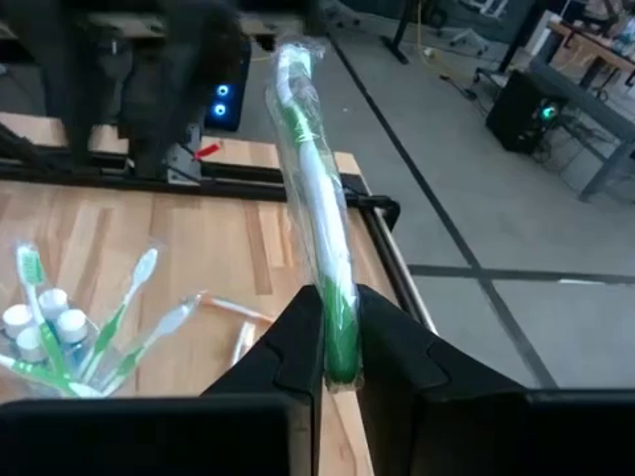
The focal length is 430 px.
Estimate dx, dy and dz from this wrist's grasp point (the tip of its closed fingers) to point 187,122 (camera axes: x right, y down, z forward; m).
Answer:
(-0.070, -0.074, 0.098)

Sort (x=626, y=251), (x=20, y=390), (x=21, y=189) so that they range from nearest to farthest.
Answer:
(x=20, y=390), (x=21, y=189), (x=626, y=251)

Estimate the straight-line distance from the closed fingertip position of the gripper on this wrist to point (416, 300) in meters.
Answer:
0.537

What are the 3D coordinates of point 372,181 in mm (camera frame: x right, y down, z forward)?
(311, -322, 2490)

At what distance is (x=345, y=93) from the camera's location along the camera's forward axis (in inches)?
133.93

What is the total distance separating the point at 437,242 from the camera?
221.9 cm

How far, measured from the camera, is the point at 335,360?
0.094 m

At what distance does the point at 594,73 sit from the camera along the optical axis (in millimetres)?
3144

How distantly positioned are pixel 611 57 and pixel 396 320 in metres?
3.566

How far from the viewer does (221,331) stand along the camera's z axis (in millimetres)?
514

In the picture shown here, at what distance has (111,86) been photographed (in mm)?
237

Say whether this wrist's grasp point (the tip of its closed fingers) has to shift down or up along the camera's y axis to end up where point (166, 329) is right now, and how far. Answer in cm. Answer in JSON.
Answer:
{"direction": "down", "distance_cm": 5.2}

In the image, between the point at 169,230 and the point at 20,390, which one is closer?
the point at 20,390

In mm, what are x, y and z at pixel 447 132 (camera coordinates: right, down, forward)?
(983, -796, 3301)

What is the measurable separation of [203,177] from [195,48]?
52.3 cm

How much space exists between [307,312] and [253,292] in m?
0.493

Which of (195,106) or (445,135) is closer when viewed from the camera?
(195,106)

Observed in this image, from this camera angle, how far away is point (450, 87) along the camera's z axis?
413.5cm

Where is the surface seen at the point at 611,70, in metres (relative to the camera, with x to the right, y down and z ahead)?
(2.045, -1.164, 3.048)

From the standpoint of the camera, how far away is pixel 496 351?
1.769 metres

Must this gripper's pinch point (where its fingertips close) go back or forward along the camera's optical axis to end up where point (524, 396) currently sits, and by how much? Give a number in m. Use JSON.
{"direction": "back", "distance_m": 0.066}

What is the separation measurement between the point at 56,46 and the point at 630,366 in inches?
93.53

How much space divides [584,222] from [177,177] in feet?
9.388

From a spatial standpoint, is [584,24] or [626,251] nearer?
[626,251]

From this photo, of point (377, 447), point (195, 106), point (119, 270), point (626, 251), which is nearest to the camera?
point (377, 447)

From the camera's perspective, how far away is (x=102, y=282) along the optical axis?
1.704 ft

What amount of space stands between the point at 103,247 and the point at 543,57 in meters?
3.915
